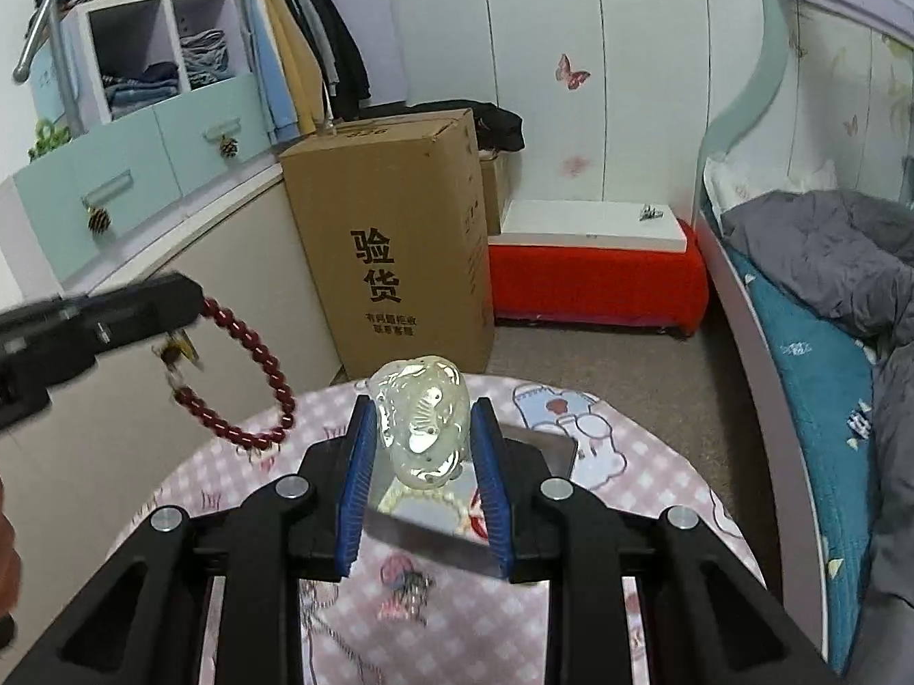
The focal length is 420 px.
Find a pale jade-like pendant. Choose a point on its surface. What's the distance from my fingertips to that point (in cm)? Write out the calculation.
Where the fingertips would meet: at (424, 420), depth ≈ 12.9 cm
Pale jade-like pendant: at (422, 420), depth ≈ 12.7 cm
Ahead = object depth − fingertip depth = 12.7 − 12.9 = -0.2 cm
Right of the fingertips ≈ -0.1 cm
Down from the fingertips ≈ -0.1 cm
Distance = √(ahead² + right² + down²) = √((-0.2)² + (-0.1)² + (-0.1)²) = 0.2 cm
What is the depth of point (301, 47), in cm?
103.3
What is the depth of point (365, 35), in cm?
127.9
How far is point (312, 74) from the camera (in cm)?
108.8
